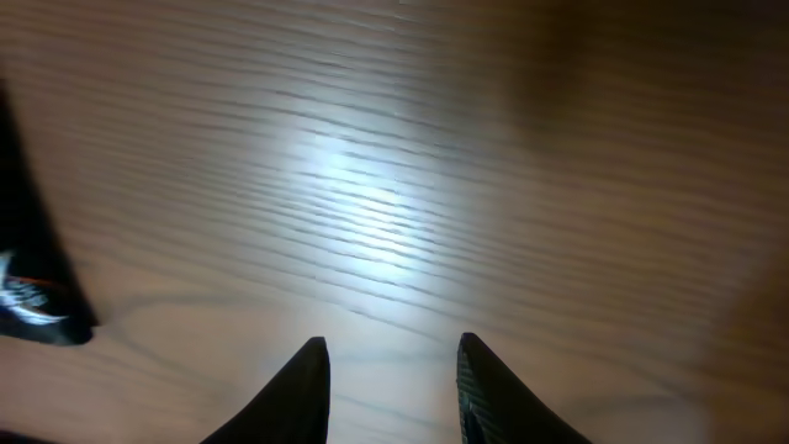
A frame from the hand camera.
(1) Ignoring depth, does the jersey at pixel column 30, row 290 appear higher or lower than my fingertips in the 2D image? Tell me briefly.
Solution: The jersey at pixel column 30, row 290 is higher in the 2D image.
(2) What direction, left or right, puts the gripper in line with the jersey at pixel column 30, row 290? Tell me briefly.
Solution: Left, no doubt.
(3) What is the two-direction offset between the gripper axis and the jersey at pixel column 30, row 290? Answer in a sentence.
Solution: Go 0.167 meters to the left and 0.034 meters down.
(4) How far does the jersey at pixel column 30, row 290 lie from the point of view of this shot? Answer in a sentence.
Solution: It's 0.183 meters away.
